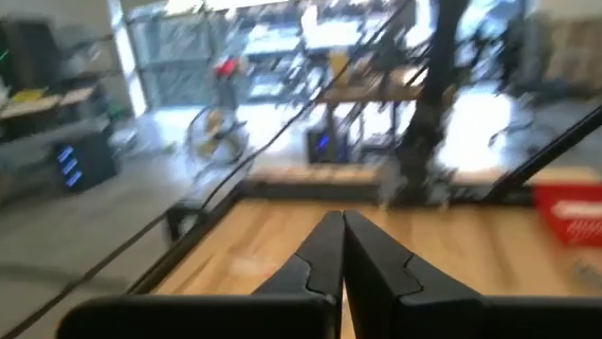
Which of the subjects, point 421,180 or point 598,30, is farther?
point 598,30

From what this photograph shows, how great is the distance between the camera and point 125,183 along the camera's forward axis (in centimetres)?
334.3

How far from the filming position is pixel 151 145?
4.178 metres

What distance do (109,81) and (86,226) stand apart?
224.3 cm

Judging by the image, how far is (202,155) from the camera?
3275 mm

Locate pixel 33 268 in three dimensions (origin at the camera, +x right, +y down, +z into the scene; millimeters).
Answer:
(-1628, 603, 2142)

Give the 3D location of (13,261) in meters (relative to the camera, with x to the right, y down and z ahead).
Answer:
(-1.841, 0.586, 2.258)

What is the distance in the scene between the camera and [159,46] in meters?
4.279

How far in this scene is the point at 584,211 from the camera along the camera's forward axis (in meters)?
0.505

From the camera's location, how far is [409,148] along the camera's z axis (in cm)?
60.6

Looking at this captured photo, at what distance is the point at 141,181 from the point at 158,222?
39.80 inches

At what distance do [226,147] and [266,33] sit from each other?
1.505m

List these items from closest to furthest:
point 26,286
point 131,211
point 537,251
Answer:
point 537,251 < point 26,286 < point 131,211

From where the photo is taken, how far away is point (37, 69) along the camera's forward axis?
11.608 ft

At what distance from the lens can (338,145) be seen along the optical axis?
2099 millimetres

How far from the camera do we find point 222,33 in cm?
402.3

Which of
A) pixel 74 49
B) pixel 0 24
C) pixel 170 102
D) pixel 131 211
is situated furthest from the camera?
pixel 170 102

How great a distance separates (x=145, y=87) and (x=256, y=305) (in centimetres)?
500.8

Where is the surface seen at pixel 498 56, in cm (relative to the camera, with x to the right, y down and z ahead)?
(124.0, -70.6, 207.3)

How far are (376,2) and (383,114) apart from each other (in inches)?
56.56

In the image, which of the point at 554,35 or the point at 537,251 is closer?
the point at 537,251

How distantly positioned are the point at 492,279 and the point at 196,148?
312.2cm

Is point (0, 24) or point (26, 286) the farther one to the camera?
point (0, 24)
